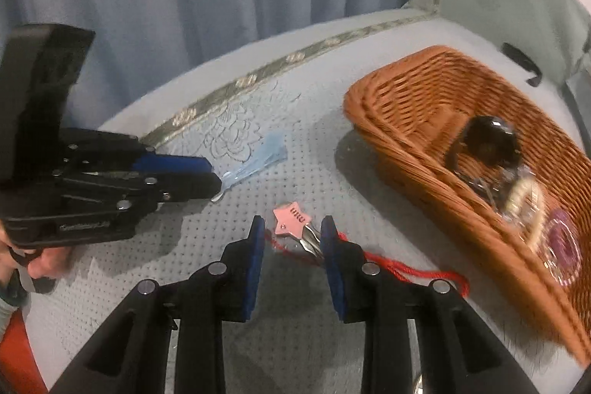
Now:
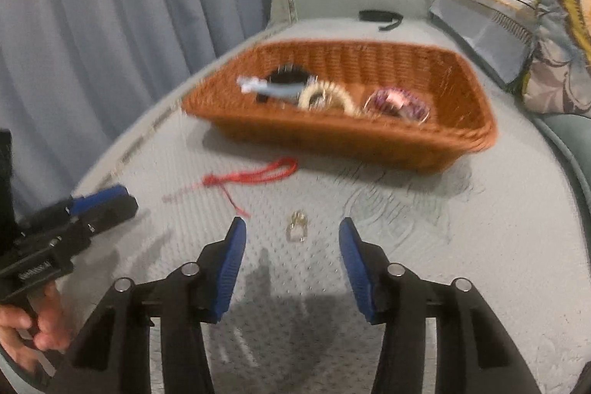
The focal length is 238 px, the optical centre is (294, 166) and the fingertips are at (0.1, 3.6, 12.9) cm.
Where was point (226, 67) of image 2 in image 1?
[408, 67]
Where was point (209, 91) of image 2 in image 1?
[383, 94]
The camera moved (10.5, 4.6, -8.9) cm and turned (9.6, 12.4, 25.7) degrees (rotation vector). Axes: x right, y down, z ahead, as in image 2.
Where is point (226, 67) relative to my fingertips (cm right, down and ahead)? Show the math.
In image 1: (408, 67)
Lens distortion: too large to triangulate
Depth by eye ≈ 27.6 cm
Right of the camera ≈ -8.6 cm
Down from the camera ≈ -12.7 cm
Offset = (right, down, depth) - fingertips = (-8.6, -12.7, 27.6) - (0.1, 3.6, 12.9) = (-8.7, -16.3, 14.7) cm
Between the fingers? no
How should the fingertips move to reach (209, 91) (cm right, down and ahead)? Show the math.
In image 1: (383, 94)
Lens distortion: too large to triangulate
Depth by eye ≈ 25.3 cm
Right of the camera ≈ -9.8 cm
Down from the camera ≈ -8.7 cm
Offset = (right, down, depth) - fingertips = (-9.8, -8.7, 25.3) - (0.1, 3.6, 12.9) = (-9.9, -12.3, 12.4) cm
Between the fingers? no
